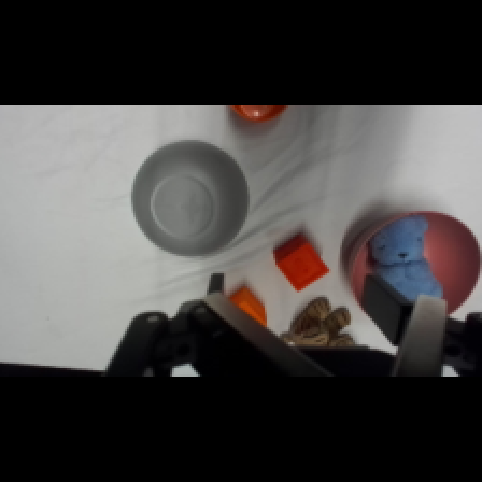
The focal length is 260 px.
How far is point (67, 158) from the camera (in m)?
0.389
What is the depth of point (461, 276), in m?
0.394
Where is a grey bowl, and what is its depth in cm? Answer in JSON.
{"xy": [190, 199], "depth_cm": 34.3}
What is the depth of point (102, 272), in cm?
43.7
